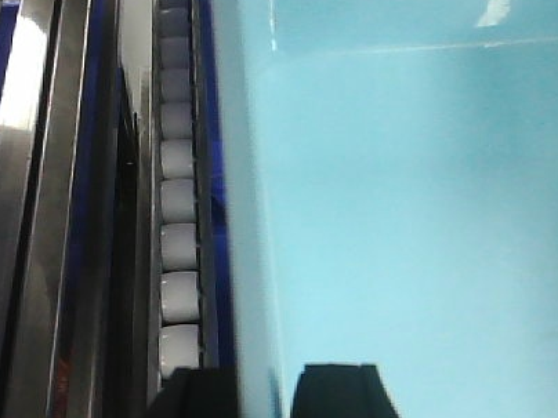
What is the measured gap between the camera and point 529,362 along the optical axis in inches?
8.32

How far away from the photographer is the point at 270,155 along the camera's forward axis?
268 millimetres

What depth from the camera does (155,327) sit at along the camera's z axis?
1.325 ft

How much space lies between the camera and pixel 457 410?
21.2cm

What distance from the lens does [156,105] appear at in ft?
1.657

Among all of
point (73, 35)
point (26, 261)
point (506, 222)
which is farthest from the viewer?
point (73, 35)

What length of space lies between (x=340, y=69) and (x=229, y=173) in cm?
12.7

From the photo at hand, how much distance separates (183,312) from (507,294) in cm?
23.8

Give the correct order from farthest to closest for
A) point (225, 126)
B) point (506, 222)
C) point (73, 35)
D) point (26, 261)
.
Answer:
1. point (73, 35)
2. point (26, 261)
3. point (506, 222)
4. point (225, 126)

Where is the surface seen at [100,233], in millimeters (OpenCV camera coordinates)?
(-110, 15, 416)

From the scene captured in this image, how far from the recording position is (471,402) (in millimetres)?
213

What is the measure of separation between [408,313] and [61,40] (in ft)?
1.228

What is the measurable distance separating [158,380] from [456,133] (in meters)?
0.247

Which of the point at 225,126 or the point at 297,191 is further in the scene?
the point at 297,191

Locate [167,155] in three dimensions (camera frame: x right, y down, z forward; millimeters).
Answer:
(-77, -37, 471)

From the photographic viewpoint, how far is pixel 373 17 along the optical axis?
9.14 inches

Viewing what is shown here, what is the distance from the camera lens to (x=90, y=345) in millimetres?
382

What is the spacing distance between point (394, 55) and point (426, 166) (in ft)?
0.146

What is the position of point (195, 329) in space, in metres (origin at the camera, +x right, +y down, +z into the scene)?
(-0.049, 0.071, 0.400)

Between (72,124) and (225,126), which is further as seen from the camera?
(72,124)

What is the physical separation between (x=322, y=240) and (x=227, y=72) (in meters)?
0.105

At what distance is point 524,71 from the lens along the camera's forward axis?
21.6 cm

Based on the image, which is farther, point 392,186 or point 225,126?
point 392,186
